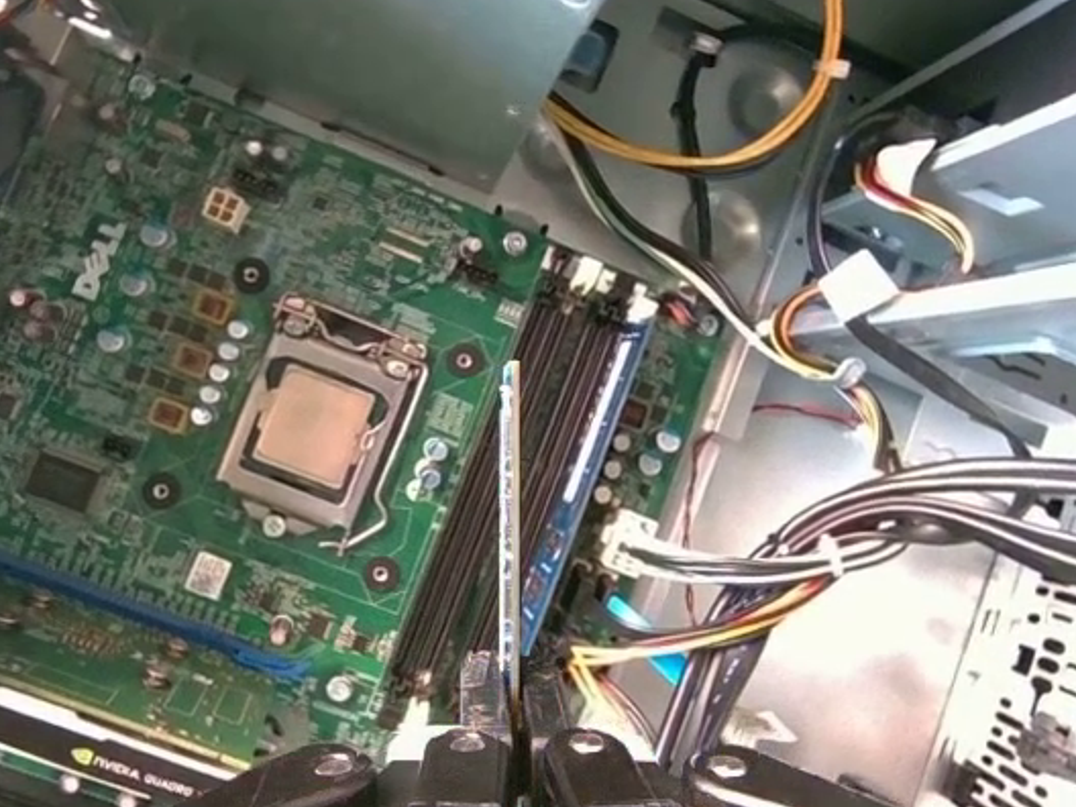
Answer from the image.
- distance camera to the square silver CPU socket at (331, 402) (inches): 10.2
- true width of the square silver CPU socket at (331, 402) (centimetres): 5.1
